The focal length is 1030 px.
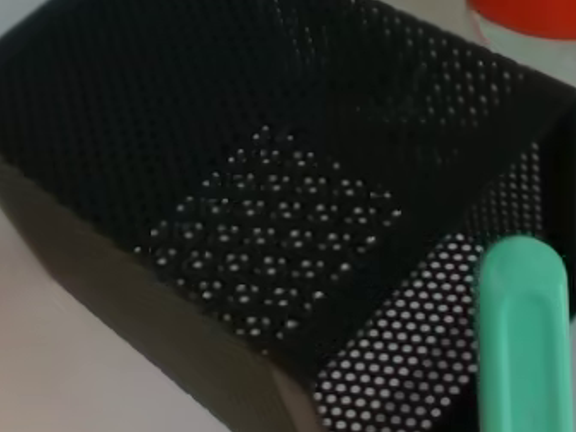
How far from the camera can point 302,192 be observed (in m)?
0.175

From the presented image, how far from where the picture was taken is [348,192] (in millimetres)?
172

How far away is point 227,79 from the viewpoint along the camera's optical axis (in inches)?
7.68

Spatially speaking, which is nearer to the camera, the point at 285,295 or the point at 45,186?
the point at 285,295

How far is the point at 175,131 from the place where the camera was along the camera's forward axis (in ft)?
0.624

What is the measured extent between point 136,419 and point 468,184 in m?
0.183

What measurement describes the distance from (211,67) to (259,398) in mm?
63

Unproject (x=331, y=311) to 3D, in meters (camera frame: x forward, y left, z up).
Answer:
(0.160, -0.007, -0.014)

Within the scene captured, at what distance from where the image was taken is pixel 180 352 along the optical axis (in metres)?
0.205

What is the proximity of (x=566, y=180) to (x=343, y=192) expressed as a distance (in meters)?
0.048

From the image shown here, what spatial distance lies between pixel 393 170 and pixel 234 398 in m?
0.056

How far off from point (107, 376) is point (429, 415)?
11.3 centimetres

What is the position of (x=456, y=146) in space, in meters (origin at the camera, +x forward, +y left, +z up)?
(0.172, -0.028, 0.012)

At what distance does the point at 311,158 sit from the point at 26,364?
0.128 metres

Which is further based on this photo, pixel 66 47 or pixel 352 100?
pixel 66 47

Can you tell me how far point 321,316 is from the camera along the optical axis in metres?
0.160

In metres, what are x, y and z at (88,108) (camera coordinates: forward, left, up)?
(0.199, 0.039, 0.021)

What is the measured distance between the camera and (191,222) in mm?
177

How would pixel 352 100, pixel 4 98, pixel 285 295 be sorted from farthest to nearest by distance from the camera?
1. pixel 4 98
2. pixel 352 100
3. pixel 285 295

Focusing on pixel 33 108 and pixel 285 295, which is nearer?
pixel 285 295

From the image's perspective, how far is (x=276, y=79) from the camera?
0.192 metres

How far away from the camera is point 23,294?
259mm

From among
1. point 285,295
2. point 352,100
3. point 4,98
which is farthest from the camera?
point 4,98
